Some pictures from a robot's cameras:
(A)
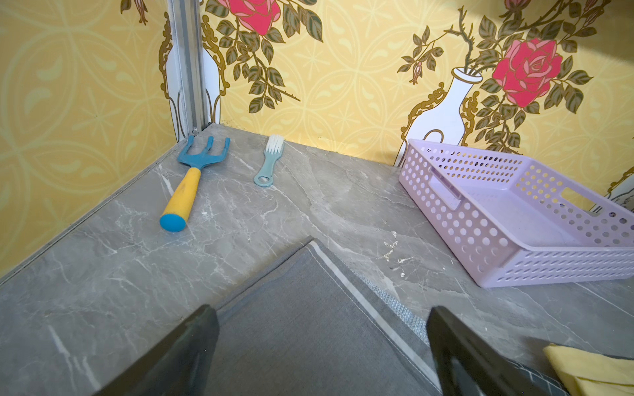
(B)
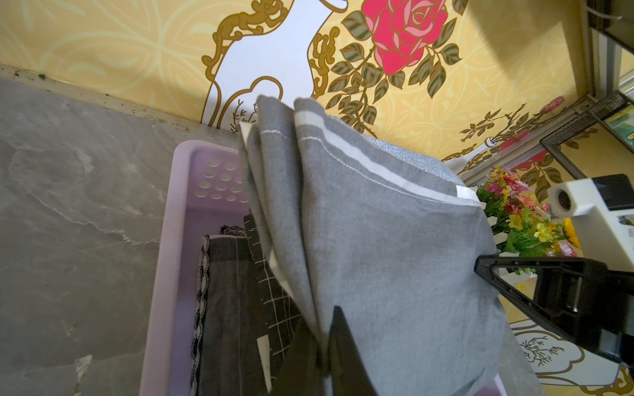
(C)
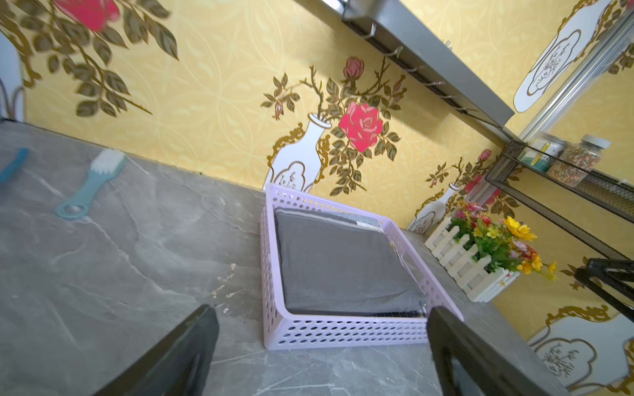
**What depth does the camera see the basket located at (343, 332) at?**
29.8 cm.

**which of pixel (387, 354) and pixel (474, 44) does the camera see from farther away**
Pixel (474, 44).

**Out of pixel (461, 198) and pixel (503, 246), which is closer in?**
Pixel (503, 246).

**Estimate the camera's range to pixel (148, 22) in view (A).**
33.8 cm.

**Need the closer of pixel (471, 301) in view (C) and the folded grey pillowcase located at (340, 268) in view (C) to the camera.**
The folded grey pillowcase located at (340, 268) in view (C).

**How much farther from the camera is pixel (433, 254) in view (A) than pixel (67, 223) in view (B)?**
14.0 cm.

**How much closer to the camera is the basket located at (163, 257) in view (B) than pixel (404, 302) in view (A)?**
11.8 cm.

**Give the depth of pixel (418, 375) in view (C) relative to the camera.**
35.6 cm.

